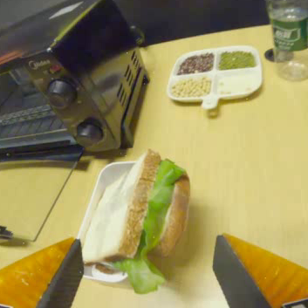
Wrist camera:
Tell me how far it is between the oven at column 47, row 82 and pixel column 193, row 95.
About 9.1 in.
Tell me how far it is between the plastic bottle at column 289, row 17 and pixel column 244, row 73.
About 5.1 in.
Tell me how far it is between pixel column 175, row 36 and pixel column 171, row 107.
About 13.0 in.
Tell me how far it is between pixel column 68, row 214 and pixel column 297, row 43.
About 17.0 in.
